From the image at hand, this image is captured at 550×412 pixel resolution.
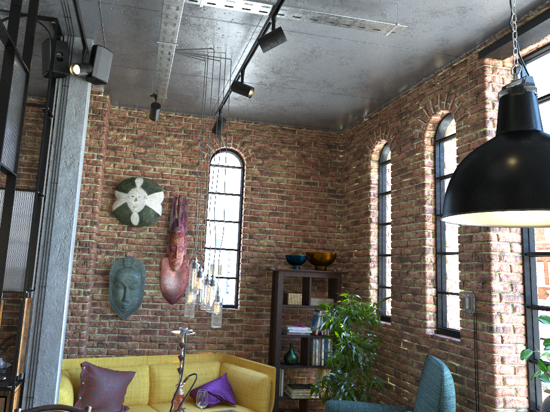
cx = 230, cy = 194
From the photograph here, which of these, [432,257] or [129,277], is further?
[129,277]

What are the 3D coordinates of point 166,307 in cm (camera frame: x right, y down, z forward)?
(-66, 118, 492)

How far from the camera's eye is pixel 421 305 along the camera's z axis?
381 centimetres

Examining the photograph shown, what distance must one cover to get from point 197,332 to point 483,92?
3434mm

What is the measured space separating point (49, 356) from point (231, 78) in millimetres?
2676

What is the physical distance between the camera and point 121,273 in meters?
4.78

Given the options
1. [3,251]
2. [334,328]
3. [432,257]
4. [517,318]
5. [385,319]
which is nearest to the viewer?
[3,251]

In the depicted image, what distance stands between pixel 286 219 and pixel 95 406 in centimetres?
267

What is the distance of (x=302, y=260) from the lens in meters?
4.90

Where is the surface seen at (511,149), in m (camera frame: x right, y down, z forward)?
(0.91, -0.14, 1.53)

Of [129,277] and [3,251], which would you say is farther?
[129,277]

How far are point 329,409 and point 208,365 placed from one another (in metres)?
1.48

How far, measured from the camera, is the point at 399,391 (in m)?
4.00

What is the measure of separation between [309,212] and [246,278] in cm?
104

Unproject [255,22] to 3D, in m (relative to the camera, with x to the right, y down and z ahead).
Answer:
(0.17, -1.18, 3.26)

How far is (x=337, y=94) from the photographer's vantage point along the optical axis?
447 centimetres

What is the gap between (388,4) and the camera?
2.96 meters

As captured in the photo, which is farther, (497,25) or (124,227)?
(124,227)

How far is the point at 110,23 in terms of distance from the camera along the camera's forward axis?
3.37 m

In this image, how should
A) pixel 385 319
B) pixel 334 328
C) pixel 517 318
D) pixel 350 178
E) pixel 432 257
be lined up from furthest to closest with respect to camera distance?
1. pixel 350 178
2. pixel 385 319
3. pixel 334 328
4. pixel 432 257
5. pixel 517 318

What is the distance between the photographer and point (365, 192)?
16.1 feet

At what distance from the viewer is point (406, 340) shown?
13.1ft

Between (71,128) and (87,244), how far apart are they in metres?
1.41
